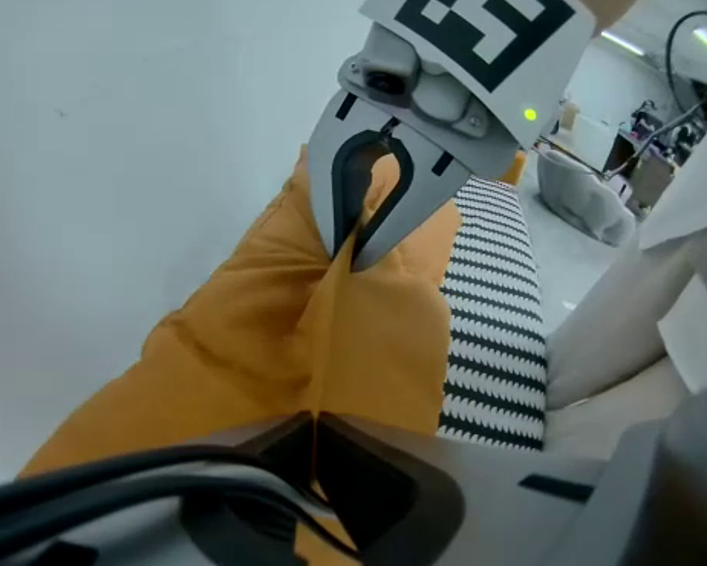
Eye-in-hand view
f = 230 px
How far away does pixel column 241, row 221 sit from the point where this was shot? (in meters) 0.33 m or so.
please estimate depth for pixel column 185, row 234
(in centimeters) Close to 24 cm.
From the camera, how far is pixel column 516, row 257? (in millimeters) I'd say 706 mm.
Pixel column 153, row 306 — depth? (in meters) About 0.21 m.
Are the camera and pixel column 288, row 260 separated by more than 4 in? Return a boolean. True
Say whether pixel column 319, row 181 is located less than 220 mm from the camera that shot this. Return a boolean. True
